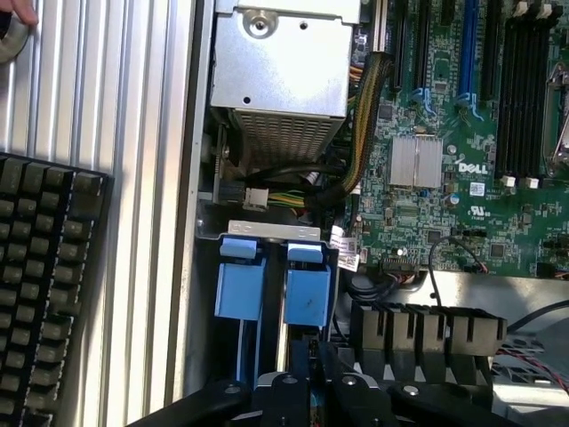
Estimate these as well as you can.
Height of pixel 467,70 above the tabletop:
3.6 centimetres
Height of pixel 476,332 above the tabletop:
10.7 centimetres
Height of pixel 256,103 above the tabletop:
17.2 centimetres
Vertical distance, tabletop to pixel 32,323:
3.7 centimetres
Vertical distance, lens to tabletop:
33.1 centimetres
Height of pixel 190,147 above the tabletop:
17.7 centimetres
